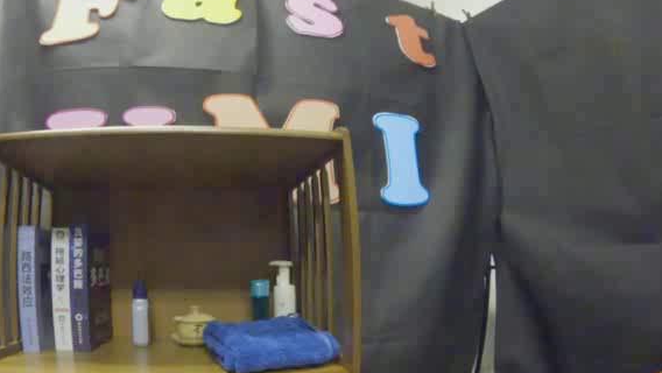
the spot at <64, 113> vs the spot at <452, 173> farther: the spot at <452, 173>
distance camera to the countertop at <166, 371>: 43.3 cm
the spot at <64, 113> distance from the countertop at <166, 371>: 74.1 cm
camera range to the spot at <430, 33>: 133.7 cm
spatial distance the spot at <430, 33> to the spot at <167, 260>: 129.1 cm
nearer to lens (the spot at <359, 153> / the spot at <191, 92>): the spot at <191, 92>
